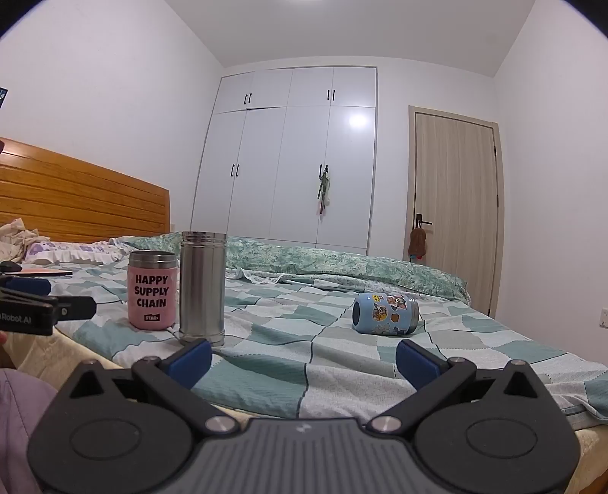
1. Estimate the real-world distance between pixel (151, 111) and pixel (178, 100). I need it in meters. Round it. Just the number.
0.4
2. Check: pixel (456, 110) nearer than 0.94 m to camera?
no
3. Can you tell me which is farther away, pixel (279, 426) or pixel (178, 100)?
pixel (178, 100)
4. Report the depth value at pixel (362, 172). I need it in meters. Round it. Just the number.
2.3
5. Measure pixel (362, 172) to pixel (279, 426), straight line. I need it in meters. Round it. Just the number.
2.4
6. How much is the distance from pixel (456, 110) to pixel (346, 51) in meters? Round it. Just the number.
1.2
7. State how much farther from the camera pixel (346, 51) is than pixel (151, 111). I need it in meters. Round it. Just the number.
0.4
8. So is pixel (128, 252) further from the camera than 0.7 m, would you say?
yes
